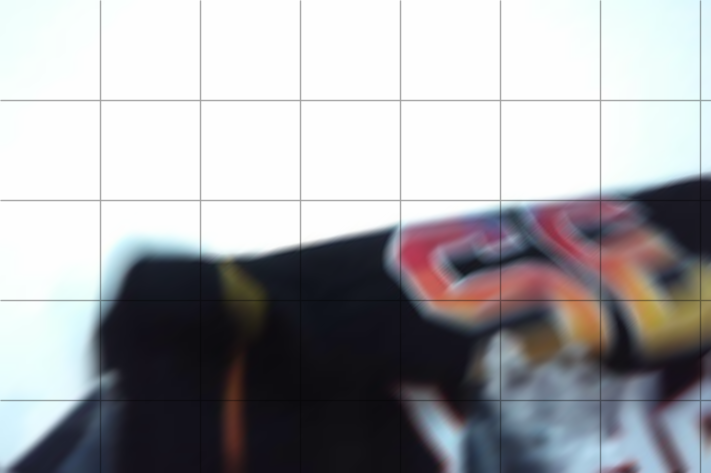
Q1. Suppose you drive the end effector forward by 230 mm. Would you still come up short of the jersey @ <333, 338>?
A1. Nope.

